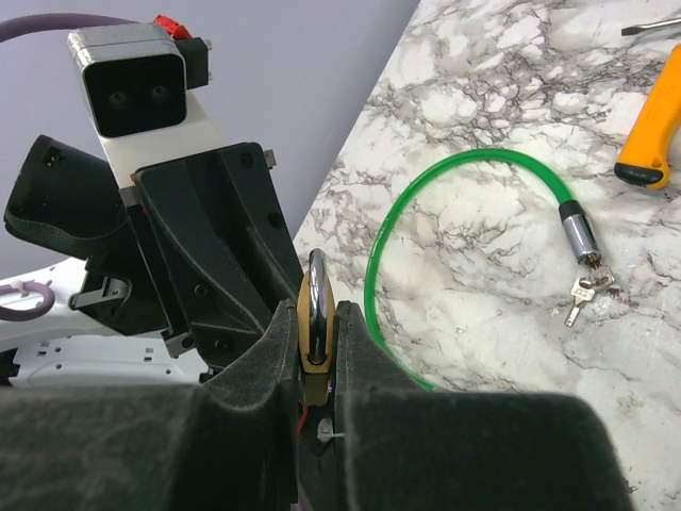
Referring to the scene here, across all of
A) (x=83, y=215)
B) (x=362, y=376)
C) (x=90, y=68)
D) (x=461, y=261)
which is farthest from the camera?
(x=461, y=261)

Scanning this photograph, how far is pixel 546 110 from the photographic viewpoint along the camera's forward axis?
429mm

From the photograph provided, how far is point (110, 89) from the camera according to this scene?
0.176m

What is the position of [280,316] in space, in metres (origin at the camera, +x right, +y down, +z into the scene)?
(-0.019, 0.018, 0.128)

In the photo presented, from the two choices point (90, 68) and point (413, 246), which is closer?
point (90, 68)

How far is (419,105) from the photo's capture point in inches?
23.69

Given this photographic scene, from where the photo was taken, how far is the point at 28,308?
1.087ft

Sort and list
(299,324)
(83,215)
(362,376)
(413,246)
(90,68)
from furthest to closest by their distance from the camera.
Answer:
(413,246)
(83,215)
(90,68)
(299,324)
(362,376)

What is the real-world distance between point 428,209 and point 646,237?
0.240 m

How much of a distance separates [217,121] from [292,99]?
134mm

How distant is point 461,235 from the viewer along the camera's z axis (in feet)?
1.505

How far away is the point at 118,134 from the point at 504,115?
0.412 metres

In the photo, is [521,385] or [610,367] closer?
[610,367]

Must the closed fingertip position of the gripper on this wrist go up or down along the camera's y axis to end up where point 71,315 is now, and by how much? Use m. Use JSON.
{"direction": "down", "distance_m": 0.027}

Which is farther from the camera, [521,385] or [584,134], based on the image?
[584,134]

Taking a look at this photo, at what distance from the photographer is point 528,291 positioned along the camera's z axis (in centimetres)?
37.6

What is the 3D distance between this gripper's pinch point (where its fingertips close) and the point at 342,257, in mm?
472

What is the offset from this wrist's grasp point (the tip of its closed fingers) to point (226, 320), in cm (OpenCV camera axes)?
(-4.9, 1.0, 4.5)

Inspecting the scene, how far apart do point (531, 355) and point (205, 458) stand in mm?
361

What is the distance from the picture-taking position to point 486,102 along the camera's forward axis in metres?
0.499

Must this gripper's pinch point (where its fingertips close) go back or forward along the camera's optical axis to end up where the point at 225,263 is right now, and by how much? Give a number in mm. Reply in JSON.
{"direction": "forward", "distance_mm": 31}

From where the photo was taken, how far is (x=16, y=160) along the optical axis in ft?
1.877

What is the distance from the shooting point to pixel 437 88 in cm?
58.2

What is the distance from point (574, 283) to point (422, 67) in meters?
0.425

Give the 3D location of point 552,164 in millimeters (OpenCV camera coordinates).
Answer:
(203, -91, 401)

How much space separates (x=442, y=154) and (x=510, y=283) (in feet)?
0.684

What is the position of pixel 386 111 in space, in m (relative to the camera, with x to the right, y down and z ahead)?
(0.069, -0.235, 0.665)
